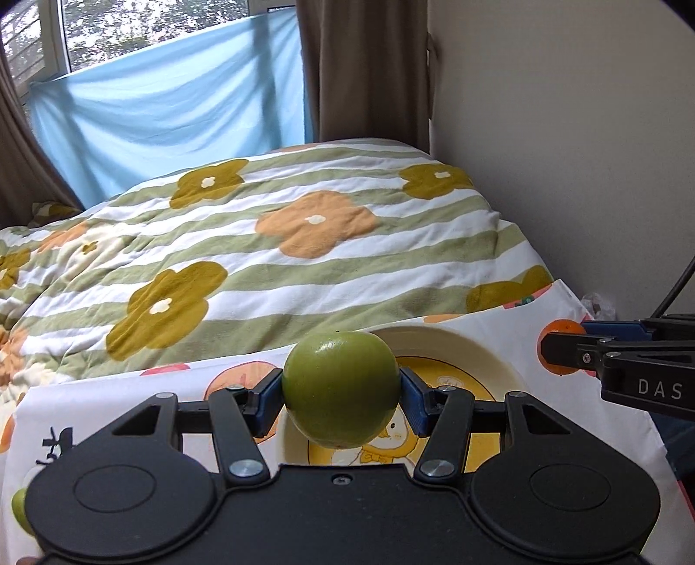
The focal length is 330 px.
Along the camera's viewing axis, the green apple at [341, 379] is 12 cm out.
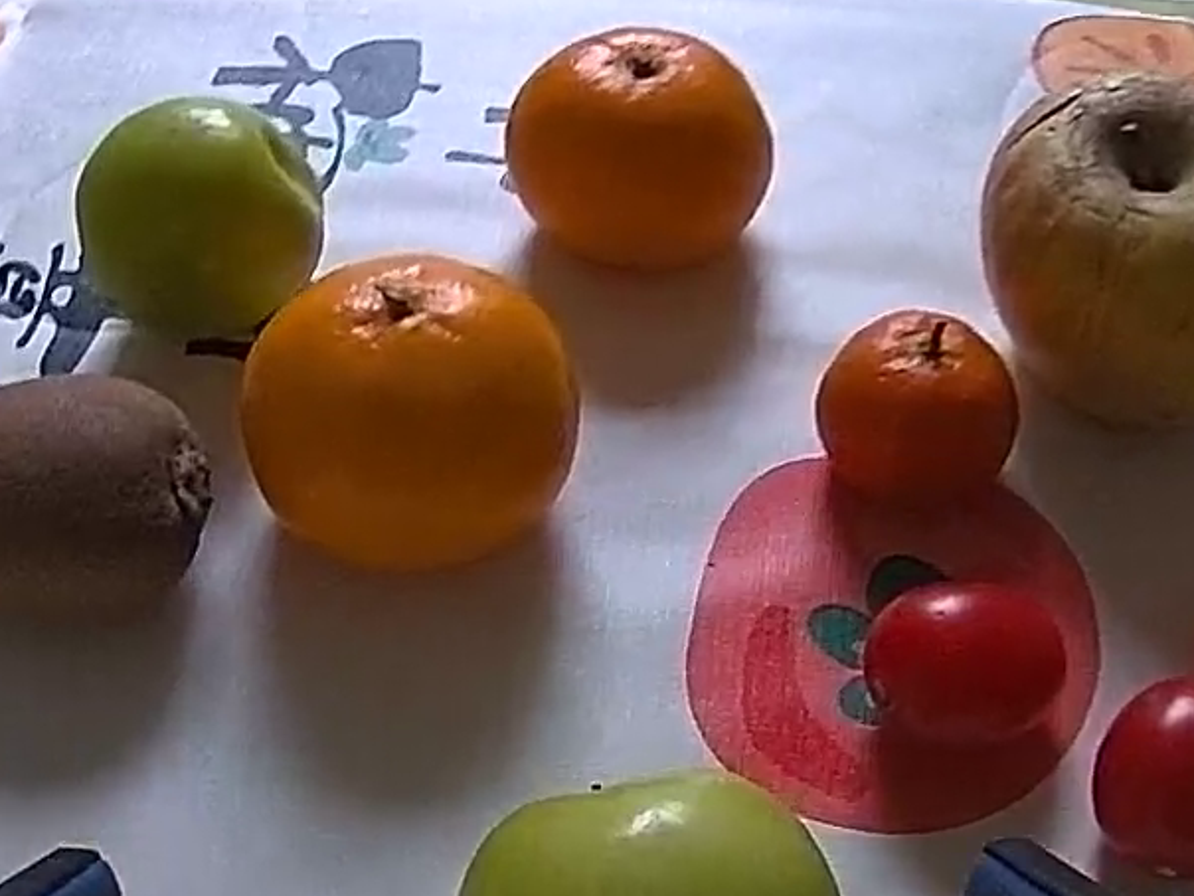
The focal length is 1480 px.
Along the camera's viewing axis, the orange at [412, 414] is 25 cm out.
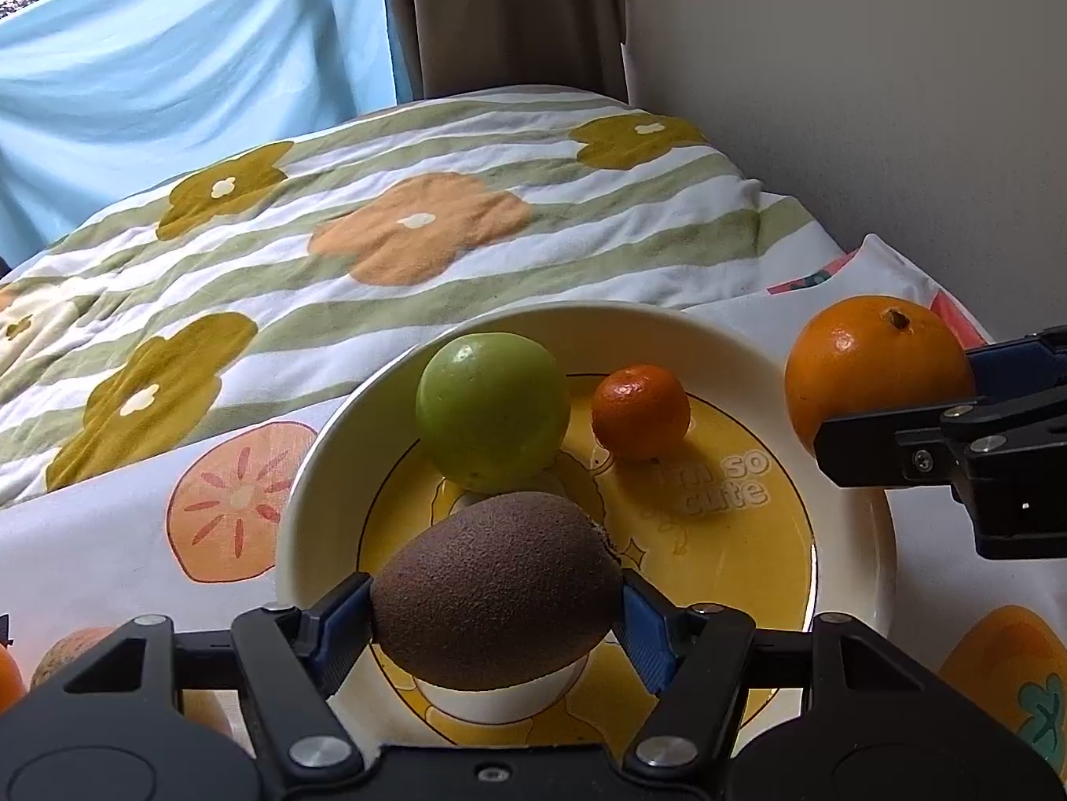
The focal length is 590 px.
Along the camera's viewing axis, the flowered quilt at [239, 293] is 67 cm out.
